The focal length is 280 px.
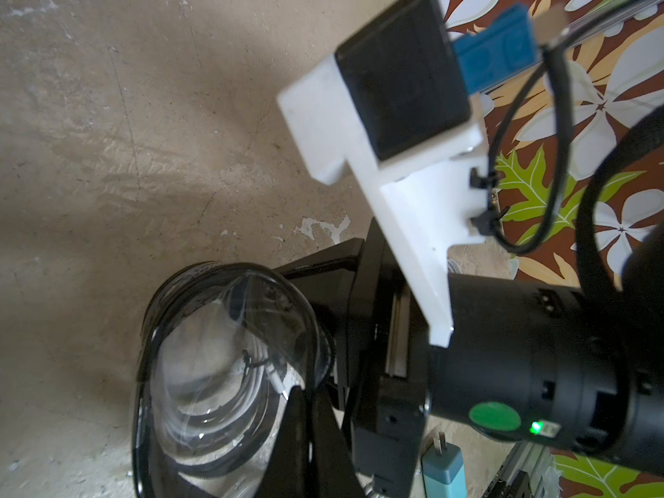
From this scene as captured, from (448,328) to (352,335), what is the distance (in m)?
0.032

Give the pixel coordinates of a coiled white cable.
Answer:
[213, 414]

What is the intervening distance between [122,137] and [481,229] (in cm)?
17.2

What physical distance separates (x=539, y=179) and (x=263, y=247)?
71.3cm

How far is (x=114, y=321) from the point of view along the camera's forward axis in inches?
4.94

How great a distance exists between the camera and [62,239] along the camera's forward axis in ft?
0.378

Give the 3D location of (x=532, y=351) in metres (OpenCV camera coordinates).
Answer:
(0.065, 0.031, 0.098)

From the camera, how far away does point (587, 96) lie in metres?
0.622

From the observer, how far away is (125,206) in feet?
0.442

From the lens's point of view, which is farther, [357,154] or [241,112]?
[241,112]

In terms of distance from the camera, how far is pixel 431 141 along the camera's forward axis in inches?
2.89

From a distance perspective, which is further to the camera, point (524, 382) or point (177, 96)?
point (177, 96)

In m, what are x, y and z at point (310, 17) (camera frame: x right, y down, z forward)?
(-0.022, -0.211, 0.269)

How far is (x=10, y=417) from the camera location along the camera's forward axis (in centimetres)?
9.8

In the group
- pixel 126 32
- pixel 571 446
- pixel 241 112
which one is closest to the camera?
pixel 571 446

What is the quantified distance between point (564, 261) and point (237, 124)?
71.6 centimetres

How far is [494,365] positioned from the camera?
9.9 cm

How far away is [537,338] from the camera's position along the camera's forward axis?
0.327 feet
